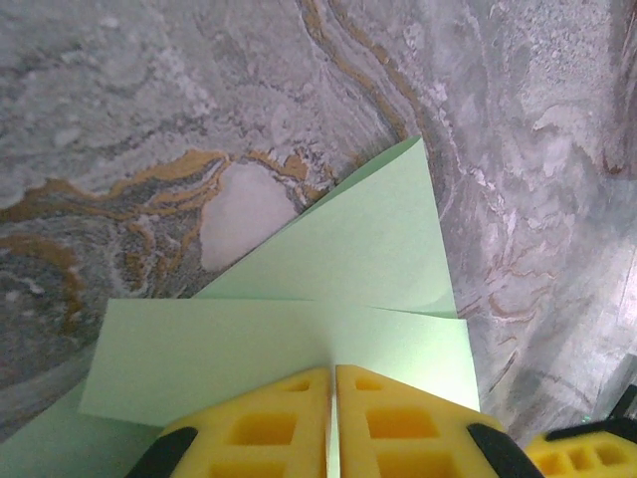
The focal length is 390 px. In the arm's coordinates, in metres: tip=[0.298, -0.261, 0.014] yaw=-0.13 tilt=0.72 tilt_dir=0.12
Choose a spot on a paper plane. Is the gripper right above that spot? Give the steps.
Paper plane: pixel (328, 300)
Where the gripper would land: (325, 384)
Gap right in the image ~ -0.001 m
Gap up in the image ~ 0.023 m
Image right, in the arm's axes = (cos(yaw), sin(yaw)) = (cos(-0.13), sin(-0.13)) = (0.992, -0.130)
Image up, in the arm's axes = (-sin(yaw), cos(yaw)) = (0.130, 0.992)
Move = gap right * image right + gap up * image up = -0.001 * (0.992, -0.130) + 0.023 * (0.130, 0.992) = (0.002, 0.023) m
New position = tip + move = (0.298, -0.261) + (0.002, 0.023) = (0.300, -0.238) m
Length of the move = sqrt(0.002**2 + 0.023**2) = 0.023 m
Lined up (within 0.02 m)? 0.023 >= 0.02, so no
